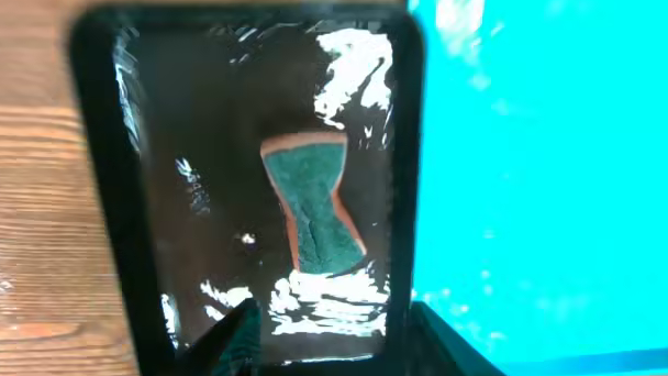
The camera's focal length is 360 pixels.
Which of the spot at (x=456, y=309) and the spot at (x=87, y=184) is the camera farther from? spot at (x=456, y=309)
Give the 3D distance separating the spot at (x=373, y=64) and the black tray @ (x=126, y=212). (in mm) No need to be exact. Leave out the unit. 189
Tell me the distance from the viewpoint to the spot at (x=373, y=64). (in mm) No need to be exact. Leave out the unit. 228
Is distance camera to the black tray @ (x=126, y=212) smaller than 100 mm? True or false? false
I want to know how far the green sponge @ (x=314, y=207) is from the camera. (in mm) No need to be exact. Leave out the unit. 230
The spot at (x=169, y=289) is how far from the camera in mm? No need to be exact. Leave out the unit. 264
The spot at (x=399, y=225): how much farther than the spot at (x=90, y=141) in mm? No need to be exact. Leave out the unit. 63
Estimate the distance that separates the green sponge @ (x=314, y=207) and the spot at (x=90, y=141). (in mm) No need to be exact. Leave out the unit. 133
